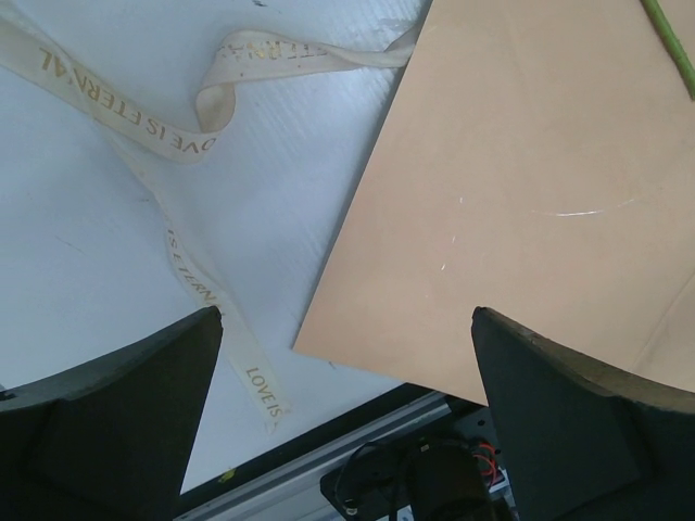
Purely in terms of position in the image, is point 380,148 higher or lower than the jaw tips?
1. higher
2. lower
1
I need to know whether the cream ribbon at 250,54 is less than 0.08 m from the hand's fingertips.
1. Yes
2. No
2
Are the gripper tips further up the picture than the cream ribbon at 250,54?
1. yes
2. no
2
